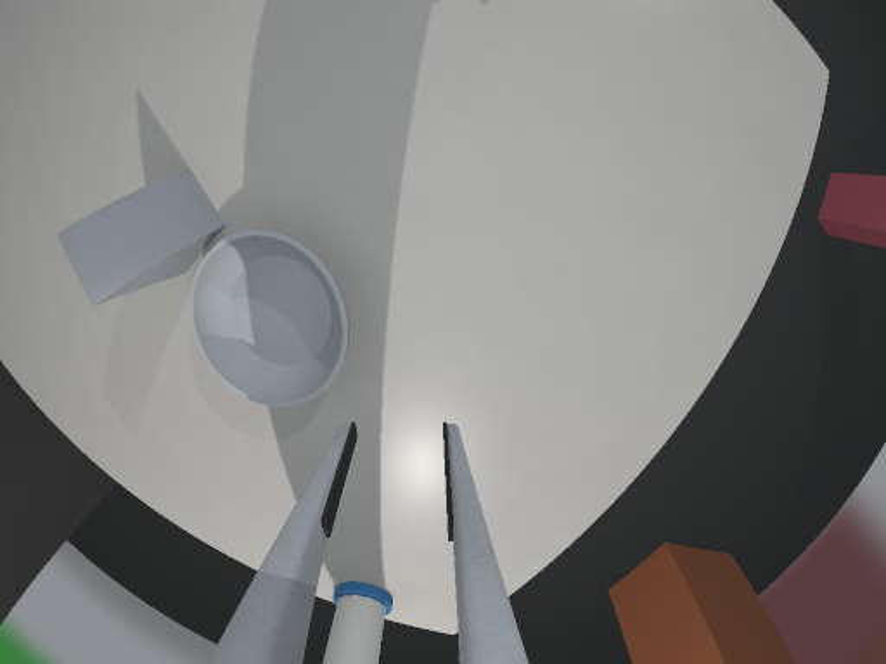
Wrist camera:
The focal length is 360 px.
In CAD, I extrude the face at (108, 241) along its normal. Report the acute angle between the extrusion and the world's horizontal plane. Approx. 31 degrees
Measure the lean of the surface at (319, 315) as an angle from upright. Approx. 90 degrees
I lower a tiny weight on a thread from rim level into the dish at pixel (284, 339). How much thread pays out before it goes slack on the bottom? Approx. 34 mm
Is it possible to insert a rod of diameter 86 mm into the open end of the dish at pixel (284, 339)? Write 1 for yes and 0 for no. 1
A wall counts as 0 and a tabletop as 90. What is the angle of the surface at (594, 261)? Approx. 90 degrees
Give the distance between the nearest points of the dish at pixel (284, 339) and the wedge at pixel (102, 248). Approx. 20 mm
